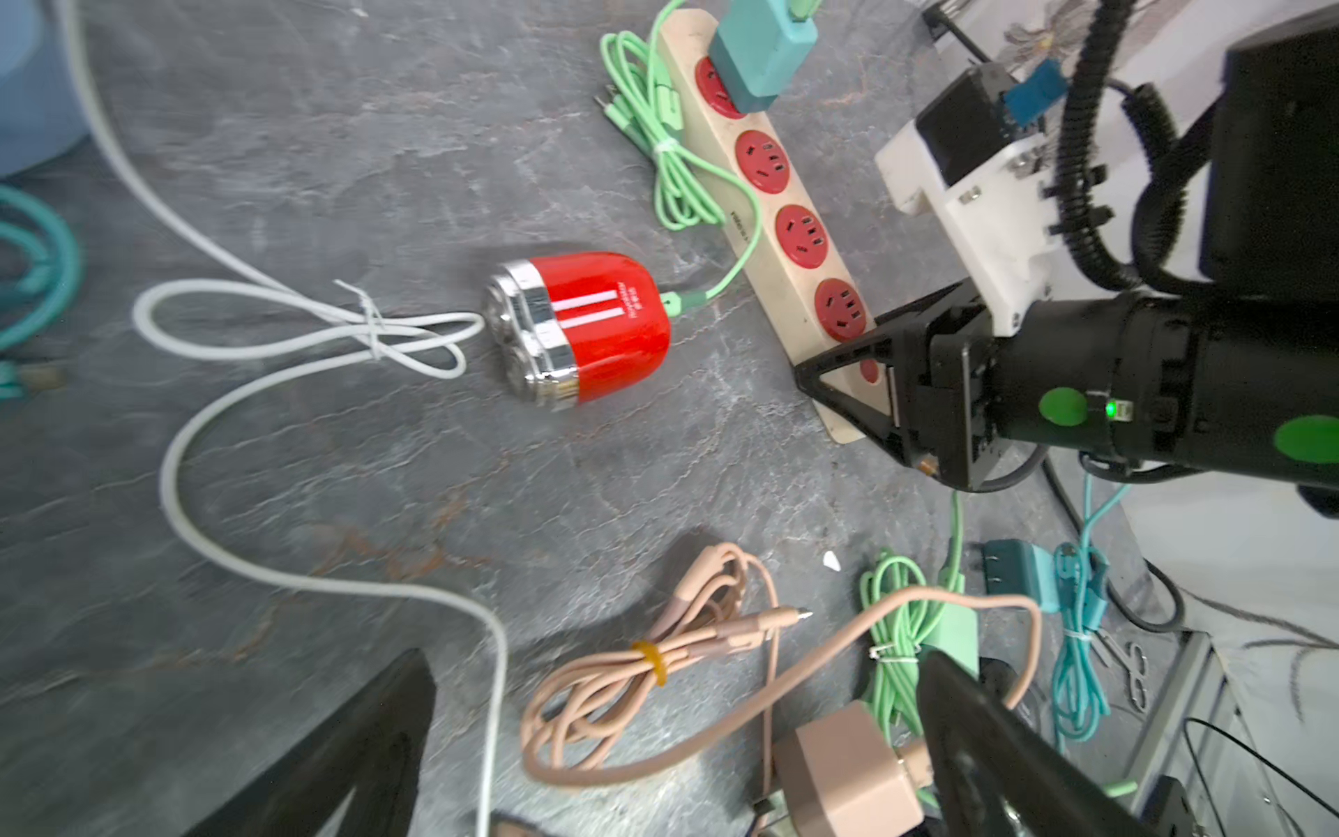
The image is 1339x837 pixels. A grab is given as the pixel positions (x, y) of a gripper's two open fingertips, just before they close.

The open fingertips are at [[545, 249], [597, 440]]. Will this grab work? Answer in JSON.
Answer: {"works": true}

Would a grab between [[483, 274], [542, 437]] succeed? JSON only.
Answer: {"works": true}

